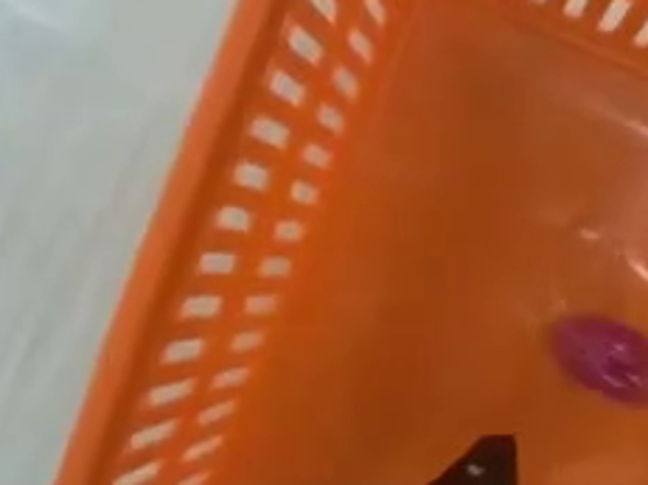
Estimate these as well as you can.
Let me know the depth of the orange basket near (455,312). -> 179 mm
How far is the purple trinket near (604,357) from me, looking through this camera? -> 173 mm
what is distance between the purple trinket near (604,357) and the orange basket near (455,312) -> 31 mm
Which of the two, the spot at pixel (629,421) or the spot at pixel (279,110), is further from the camera? -> the spot at pixel (629,421)
How far does the spot at pixel (234,35) lie from the point of view of this shot? -> 128 mm
